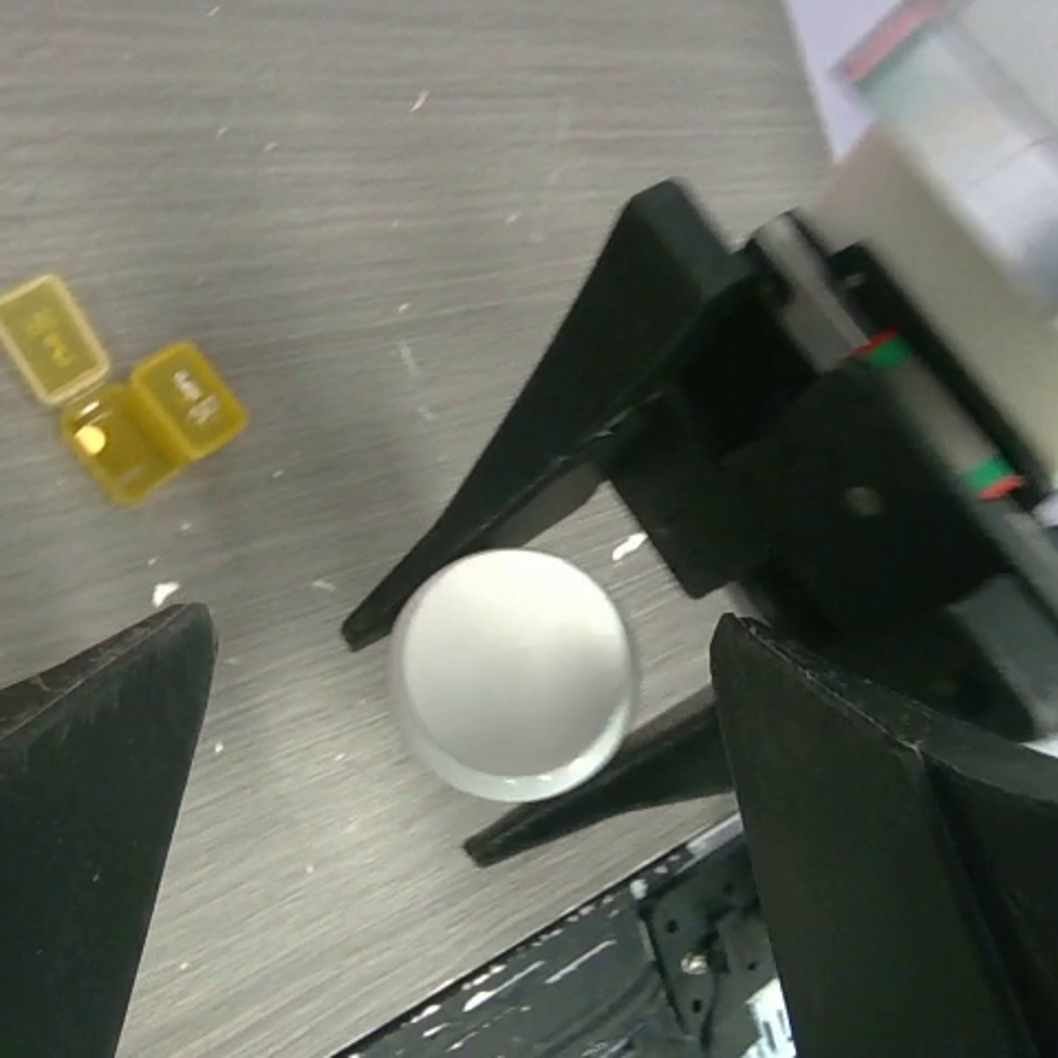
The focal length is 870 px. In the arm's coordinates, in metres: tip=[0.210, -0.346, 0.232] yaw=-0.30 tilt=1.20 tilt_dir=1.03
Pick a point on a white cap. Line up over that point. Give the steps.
White cap: at (512, 666)
Spot straight below the gripper: (459, 630)
Offset right in the picture ≈ 0.007 m
Offset up in the picture ≈ -0.006 m
Picture right, in the arm's axes = (cos(yaw), sin(yaw)) = (cos(-0.30), sin(-0.30)) = (0.955, -0.296)
Picture up, in the arm's axes = (-sin(yaw), cos(yaw)) = (0.296, 0.955)
Move = offset right × picture right + offset up × picture up = 0.007 × (0.955, -0.296) + (-0.006) × (0.296, 0.955) = (0.005, -0.008) m
Target = tip + move = (0.210, -0.346) + (0.005, -0.008) = (0.215, -0.354) m
Length of the move = √(0.005² + (-0.008)²) = 0.009 m
Lined up before moving (within 0.02 m)? 0.009 < 0.02, so yes
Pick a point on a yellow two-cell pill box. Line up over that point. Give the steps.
Yellow two-cell pill box: at (38, 320)
Spot straight below the gripper: (459, 630)
Offset right in the picture ≈ -0.065 m
Offset up in the picture ≈ 0.121 m
Picture right, in the arm's axes = (cos(yaw), sin(yaw)) = (cos(-0.30), sin(-0.30)) = (0.955, -0.296)
Picture up, in the arm's axes = (-sin(yaw), cos(yaw)) = (0.296, 0.955)
Move = offset right × picture right + offset up × picture up = -0.065 × (0.955, -0.296) + 0.121 × (0.296, 0.955) = (-0.026, 0.135) m
Target = tip + move = (0.210, -0.346) + (-0.026, 0.135) = (0.184, -0.211) m
Length of the move = √((-0.026)² + 0.135²) = 0.137 m
Lined up before moving (within 0.02 m)? 0.137 ≥ 0.02, so no
